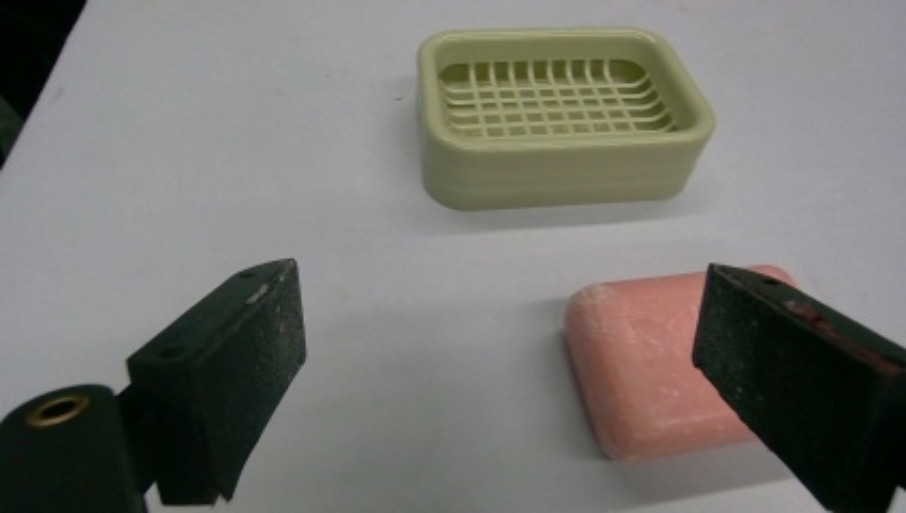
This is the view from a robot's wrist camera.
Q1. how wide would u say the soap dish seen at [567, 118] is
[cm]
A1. 12.1

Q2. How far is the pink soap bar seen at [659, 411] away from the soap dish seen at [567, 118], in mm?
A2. 136

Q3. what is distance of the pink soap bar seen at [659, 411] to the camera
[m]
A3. 0.125

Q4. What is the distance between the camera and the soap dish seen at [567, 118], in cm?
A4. 21.2

